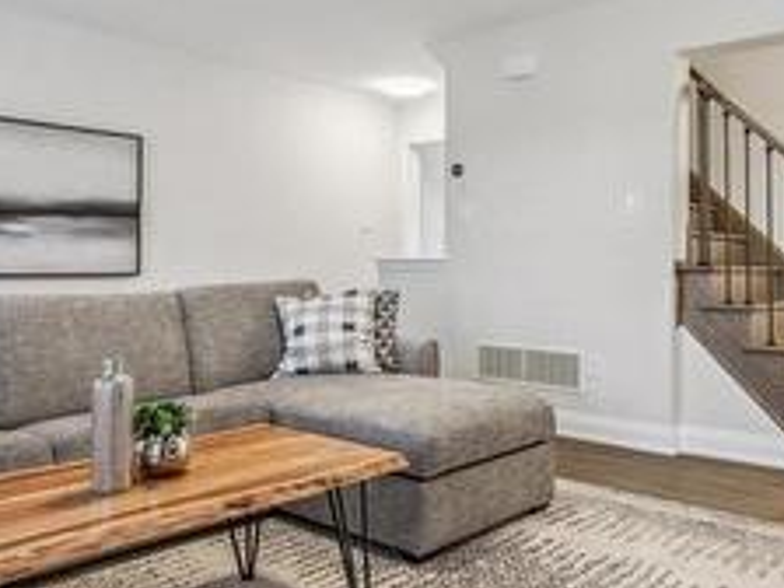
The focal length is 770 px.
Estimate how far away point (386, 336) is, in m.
3.461
